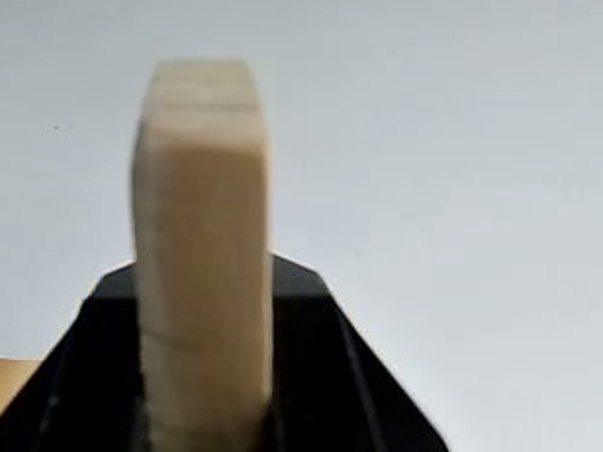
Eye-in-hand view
From this vantage point, how far off is the short wooden crossbar near (198, 204)?
56mm

Pick the nearer of point (447, 44) and point (183, 212).
point (183, 212)

Depth reading at point (200, 382)?
60mm

For this image, determine the depth of point (496, 449).
168mm

Please report the distance between the lens and point (555, 317).
201mm

Distance from camera to point (81, 229): does it exceed 100mm? (yes/no)
yes

